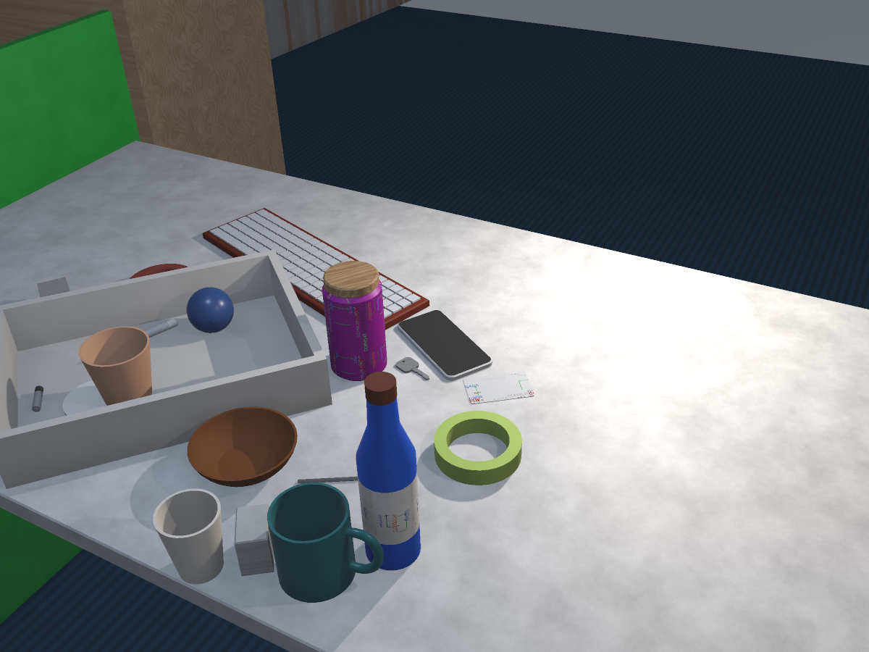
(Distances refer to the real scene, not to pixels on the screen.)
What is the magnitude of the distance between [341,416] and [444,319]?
24.4 cm

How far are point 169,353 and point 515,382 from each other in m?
0.491

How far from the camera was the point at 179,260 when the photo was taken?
58.20 inches

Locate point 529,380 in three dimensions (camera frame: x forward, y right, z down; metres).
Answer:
(1.192, 0.127, 0.074)

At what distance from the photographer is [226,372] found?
122.0cm

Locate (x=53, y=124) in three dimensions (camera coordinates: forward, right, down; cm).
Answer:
(170.5, -73.4, -38.8)

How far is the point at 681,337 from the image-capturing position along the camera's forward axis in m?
1.263

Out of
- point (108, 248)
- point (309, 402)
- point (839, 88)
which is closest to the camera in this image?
point (309, 402)

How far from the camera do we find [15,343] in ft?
4.146

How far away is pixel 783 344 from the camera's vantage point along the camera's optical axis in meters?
1.244

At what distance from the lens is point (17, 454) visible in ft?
3.377

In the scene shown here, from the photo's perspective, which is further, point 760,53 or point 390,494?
point 760,53

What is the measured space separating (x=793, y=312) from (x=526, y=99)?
10.677 ft

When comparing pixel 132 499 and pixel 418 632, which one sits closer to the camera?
pixel 418 632

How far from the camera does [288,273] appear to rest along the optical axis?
1.402m

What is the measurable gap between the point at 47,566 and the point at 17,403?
3.235 ft

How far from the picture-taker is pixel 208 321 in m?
1.259

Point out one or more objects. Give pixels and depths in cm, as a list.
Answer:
- mug (321, 557): 86.9 cm
- cup (122, 374): 111.1 cm
